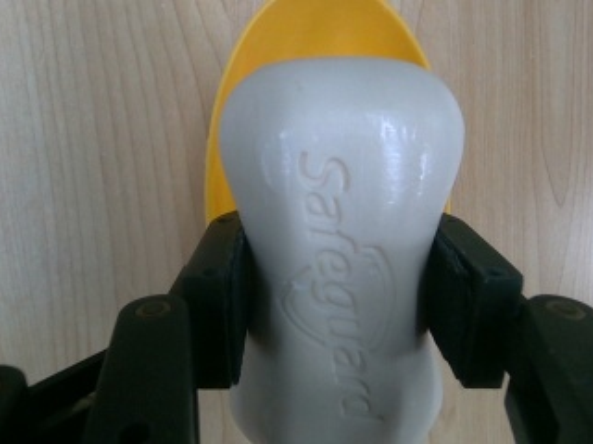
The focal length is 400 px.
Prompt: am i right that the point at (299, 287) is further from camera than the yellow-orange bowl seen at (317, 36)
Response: No

